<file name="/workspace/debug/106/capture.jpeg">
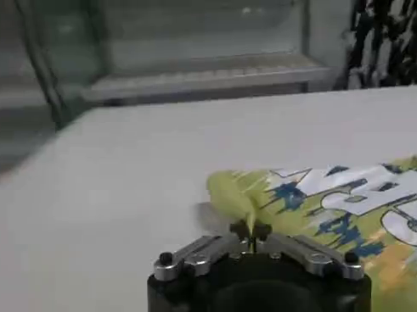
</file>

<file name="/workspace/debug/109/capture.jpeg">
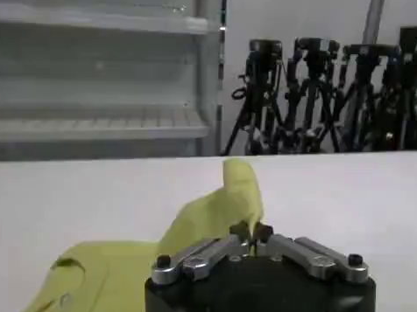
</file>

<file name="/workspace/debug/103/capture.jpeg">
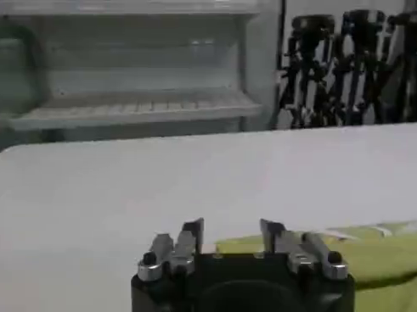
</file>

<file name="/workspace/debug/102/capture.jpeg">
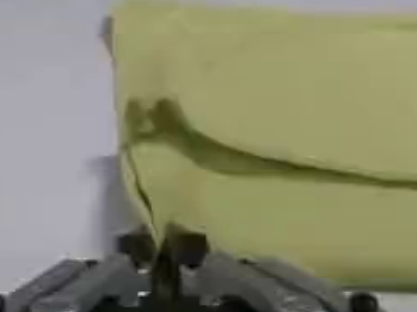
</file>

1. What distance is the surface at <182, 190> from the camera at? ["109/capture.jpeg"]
Roughly 49 centimeters from the viewpoint.
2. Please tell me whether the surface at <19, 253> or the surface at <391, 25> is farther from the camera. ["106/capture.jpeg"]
I think the surface at <391, 25>.
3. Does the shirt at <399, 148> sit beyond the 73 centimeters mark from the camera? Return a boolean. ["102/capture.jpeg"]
false
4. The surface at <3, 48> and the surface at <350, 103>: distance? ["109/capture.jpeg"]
161 centimeters
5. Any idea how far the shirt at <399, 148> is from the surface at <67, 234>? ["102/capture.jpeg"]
That's roughly 17 centimeters.
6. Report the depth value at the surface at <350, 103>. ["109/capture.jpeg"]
That's 150 centimeters.
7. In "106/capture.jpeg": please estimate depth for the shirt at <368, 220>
Roughly 23 centimeters.
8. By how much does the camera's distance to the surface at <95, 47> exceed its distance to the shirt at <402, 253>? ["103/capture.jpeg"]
Something like 98 centimeters.
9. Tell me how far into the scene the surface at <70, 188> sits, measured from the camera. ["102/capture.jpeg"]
26 centimeters or so.
